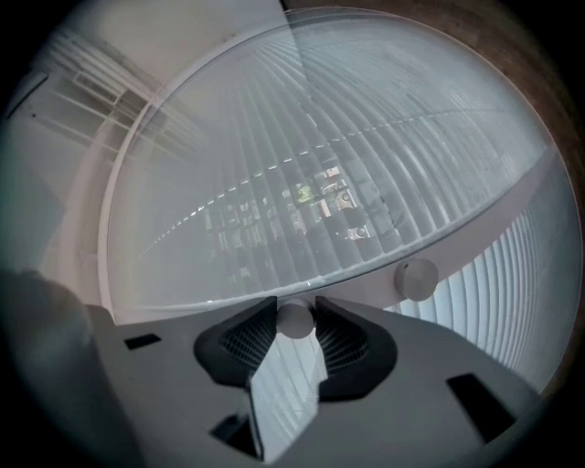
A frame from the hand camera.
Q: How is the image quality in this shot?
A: It is somewhat soft and hazy, with strong fisheye distortion and dark corners.
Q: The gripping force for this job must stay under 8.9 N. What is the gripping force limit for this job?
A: Under 8.9 N
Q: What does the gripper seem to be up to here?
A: It seems to be grasping a small round knob, perhaps to pull something open.
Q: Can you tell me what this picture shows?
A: A fisheye view shows black gripper jaws around a small whitish knob, in front of a large pale, ribbed, see-through surface with bright reflections.
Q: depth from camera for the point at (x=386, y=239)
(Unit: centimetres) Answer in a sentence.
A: From the look of it, the point at (x=386, y=239) is 12.1cm from the camera.
